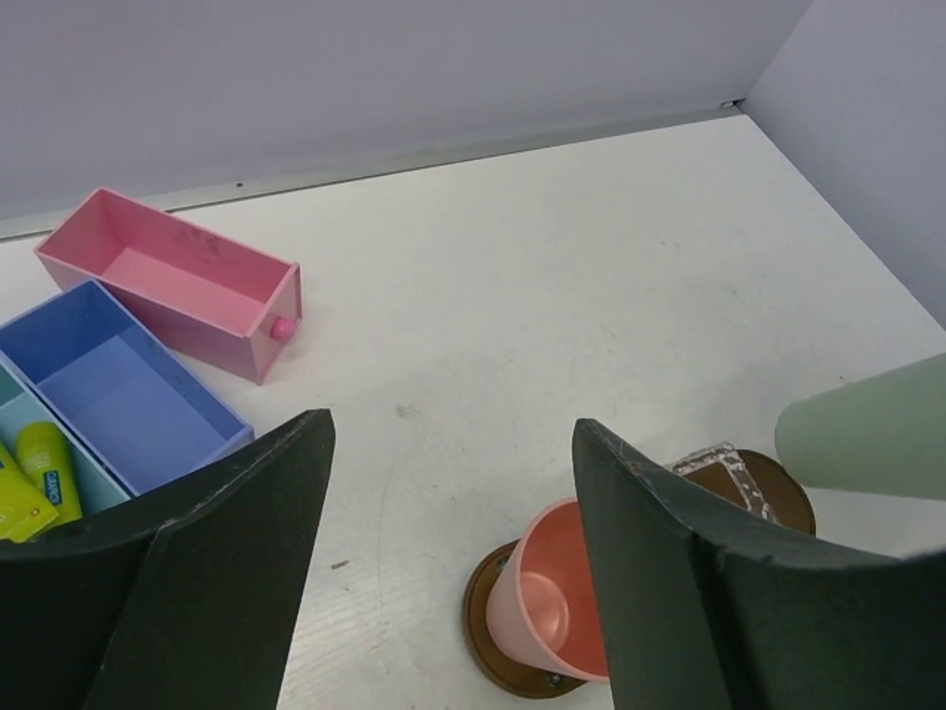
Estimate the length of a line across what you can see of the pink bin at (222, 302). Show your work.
Actual size ≈ 18.5 cm
Edges: (50, 234), (295, 330)
Size in pixels = sqrt((295 - 50)^2 + (330 - 234)^2) = 263 px
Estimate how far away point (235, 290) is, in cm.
49.4
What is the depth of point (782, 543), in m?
0.07
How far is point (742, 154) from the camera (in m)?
0.75
